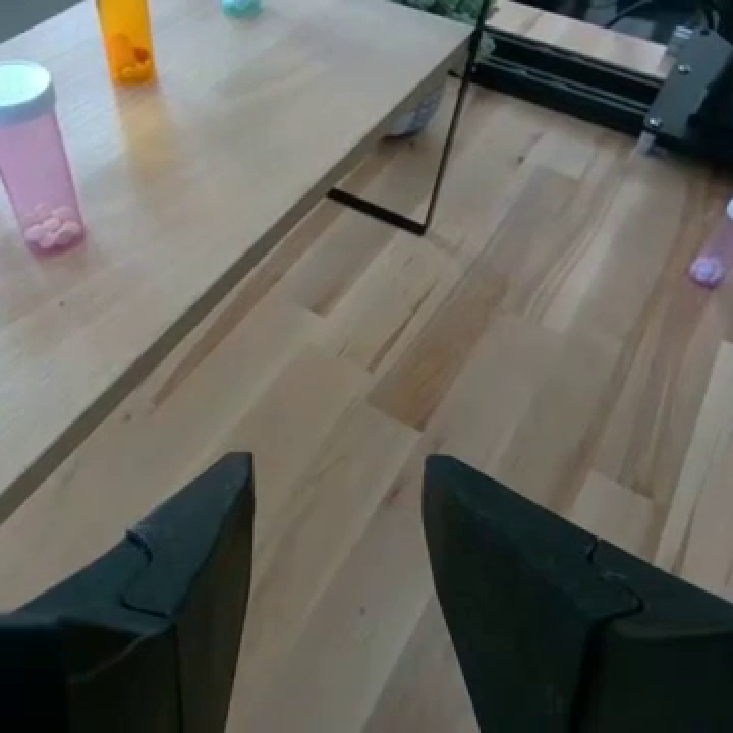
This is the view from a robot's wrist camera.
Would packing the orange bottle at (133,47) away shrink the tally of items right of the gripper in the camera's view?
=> no
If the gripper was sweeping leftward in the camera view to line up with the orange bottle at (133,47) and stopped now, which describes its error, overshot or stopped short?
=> stopped short
